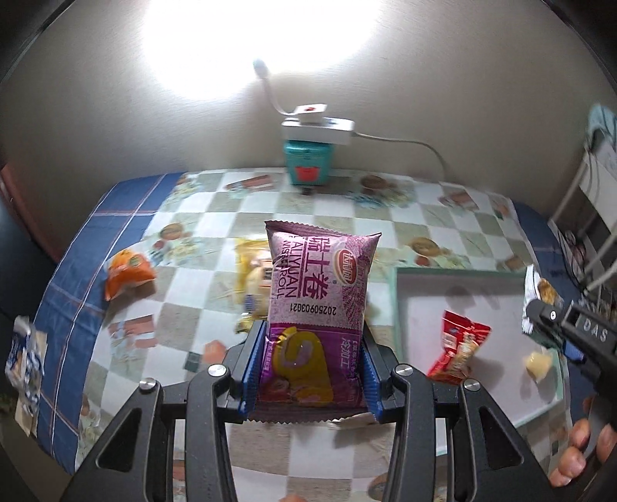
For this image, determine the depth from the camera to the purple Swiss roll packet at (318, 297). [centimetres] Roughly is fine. Looks like 10 cm.
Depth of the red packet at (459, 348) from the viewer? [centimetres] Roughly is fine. 21 cm.
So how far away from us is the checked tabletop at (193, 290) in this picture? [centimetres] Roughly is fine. 30 cm from the camera.
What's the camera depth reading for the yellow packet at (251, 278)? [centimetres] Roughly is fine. Around 24 cm.
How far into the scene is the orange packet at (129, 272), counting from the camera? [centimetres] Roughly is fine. Looks like 27 cm.
